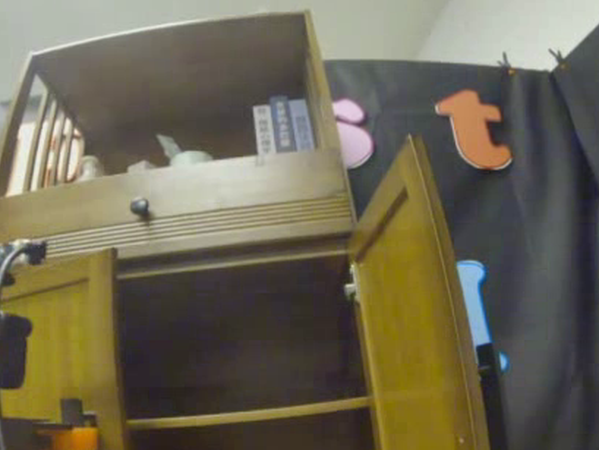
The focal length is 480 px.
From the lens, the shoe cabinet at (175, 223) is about 20.4 in away.
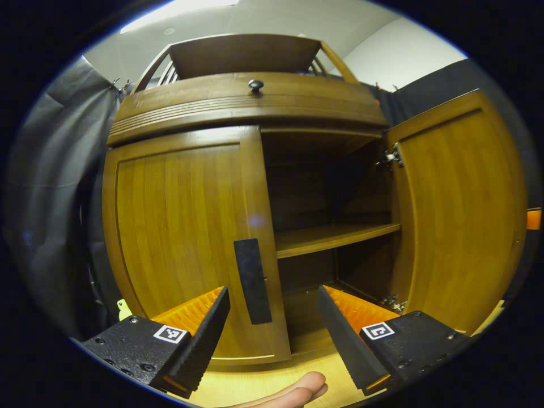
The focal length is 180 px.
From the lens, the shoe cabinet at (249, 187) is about 9.9 in away.
